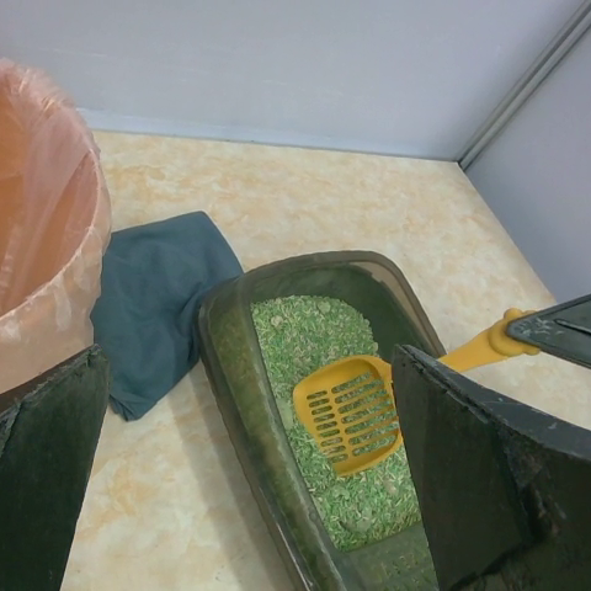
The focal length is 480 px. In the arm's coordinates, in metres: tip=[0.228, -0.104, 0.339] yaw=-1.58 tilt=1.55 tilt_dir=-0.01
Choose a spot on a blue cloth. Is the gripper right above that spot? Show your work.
Blue cloth: at (160, 267)
Going straight down, the gripper lands at: (125, 557)
Error right in the image: about -0.013 m (measured in the arm's xy plane; from this camera angle, the point appears right of the landing spot)
Error up in the image: about 0.271 m
Image right, in the arm's axes = (cos(yaw), sin(yaw)) = (cos(-1.58), sin(-1.58)) = (-0.009, -1.000)
Image up, in the arm's axes = (-sin(yaw), cos(yaw)) = (1.000, -0.009)
Move = error right * image right + error up * image up = -0.013 * (-0.009, -1.000) + 0.271 * (1.000, -0.009) = (0.271, 0.011) m
New position = tip + move = (0.228, -0.104) + (0.271, 0.011) = (0.499, -0.093) m
Distance to move = sqrt(0.271^2 + 0.011^2) = 0.271 m
Lined up (within 0.02 m)? 0.271 >= 0.02, so no
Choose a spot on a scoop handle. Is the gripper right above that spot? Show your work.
Scoop handle: at (491, 345)
Going straight down, the gripper lands at: (125, 557)
Error right in the image: about 0.243 m
Error up in the image: about 0.133 m
Image right, in the arm's axes = (cos(yaw), sin(yaw)) = (cos(-1.58), sin(-1.58)) = (-0.009, -1.000)
Image up, in the arm's axes = (-sin(yaw), cos(yaw)) = (1.000, -0.009)
Move = error right * image right + error up * image up = 0.243 * (-0.009, -1.000) + 0.133 * (1.000, -0.009) = (0.131, -0.244) m
New position = tip + move = (0.228, -0.104) + (0.131, -0.244) = (0.359, -0.348) m
Distance to move = sqrt(0.131^2 + (-0.244)^2) = 0.277 m
Lined up (within 0.02 m)? 0.277 >= 0.02, so no
